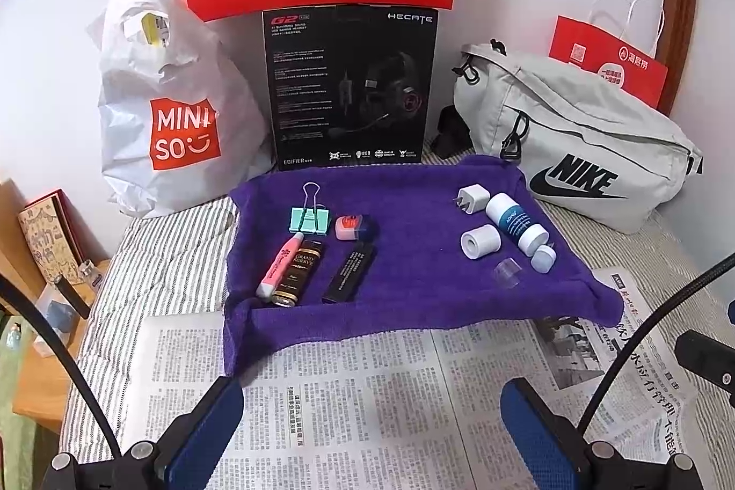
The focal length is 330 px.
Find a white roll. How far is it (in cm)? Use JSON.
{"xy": [479, 242], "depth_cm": 31.2}
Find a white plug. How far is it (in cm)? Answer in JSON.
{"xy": [471, 198], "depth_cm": 36.3}
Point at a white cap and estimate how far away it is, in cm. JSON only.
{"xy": [543, 257], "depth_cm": 30.9}
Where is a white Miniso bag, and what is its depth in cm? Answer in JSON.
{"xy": [173, 119], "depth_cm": 27.7}
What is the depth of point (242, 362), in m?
0.237
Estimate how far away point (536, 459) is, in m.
0.078
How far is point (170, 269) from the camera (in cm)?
31.6
